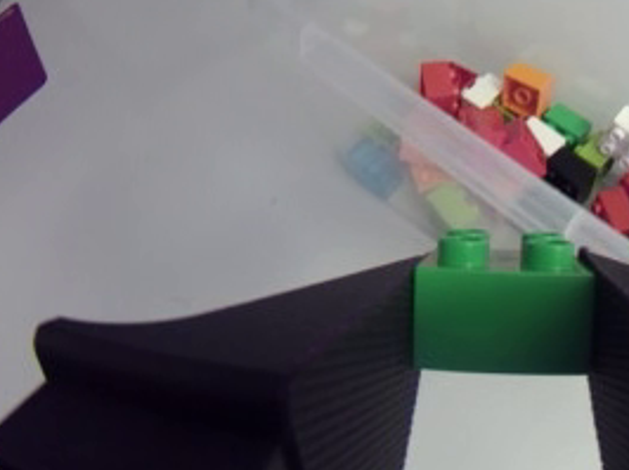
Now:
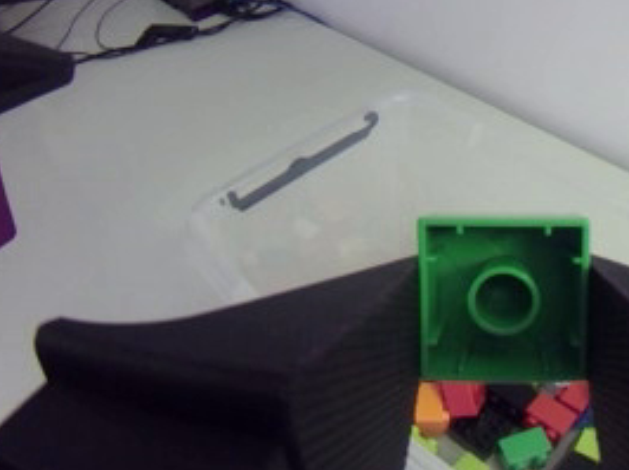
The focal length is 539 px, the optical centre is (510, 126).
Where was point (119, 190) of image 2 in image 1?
[155, 19]
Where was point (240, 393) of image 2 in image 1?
on the gripper
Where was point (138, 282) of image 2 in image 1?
[178, 101]
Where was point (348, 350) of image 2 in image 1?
on the gripper
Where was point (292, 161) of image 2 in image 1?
out of view
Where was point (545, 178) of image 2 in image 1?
out of view
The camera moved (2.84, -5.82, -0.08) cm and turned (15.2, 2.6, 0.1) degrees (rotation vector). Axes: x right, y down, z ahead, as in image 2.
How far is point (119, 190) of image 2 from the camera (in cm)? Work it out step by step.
In image 1: (155, 19)
Lens distortion: too large to triangulate
Depth ≈ 48.4 cm
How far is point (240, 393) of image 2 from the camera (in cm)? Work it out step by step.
In image 1: it moves with the camera, so can't triangulate
Depth ≈ 3.8 cm
